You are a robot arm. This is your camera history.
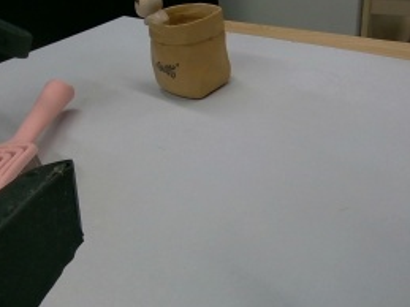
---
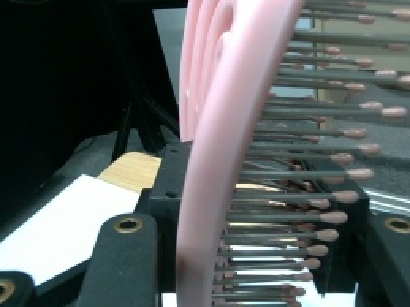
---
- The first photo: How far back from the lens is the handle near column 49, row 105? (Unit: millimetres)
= 338
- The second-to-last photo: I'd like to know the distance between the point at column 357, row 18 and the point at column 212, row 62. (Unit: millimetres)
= 1253
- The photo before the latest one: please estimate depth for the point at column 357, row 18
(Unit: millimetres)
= 1340
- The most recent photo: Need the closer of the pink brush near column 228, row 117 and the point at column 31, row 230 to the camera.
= pink brush near column 228, row 117
